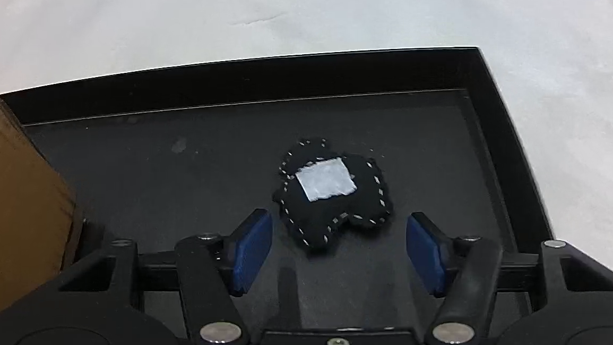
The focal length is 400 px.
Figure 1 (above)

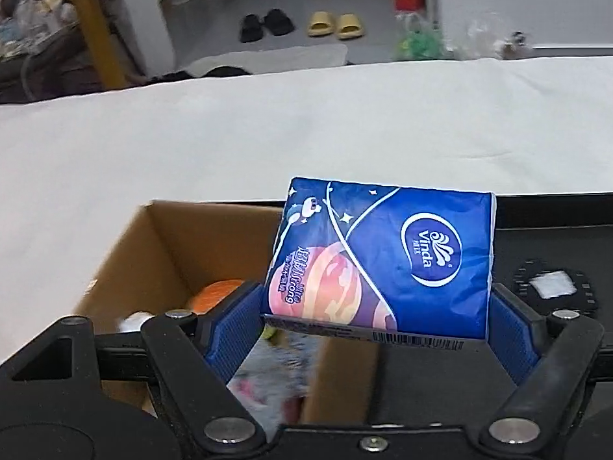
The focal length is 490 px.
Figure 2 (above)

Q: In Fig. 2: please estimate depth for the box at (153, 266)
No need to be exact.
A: 0.31 m
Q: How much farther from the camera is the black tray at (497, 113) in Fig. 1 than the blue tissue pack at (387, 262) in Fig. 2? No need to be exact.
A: 0.08 m
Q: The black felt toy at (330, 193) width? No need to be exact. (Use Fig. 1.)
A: 0.05 m
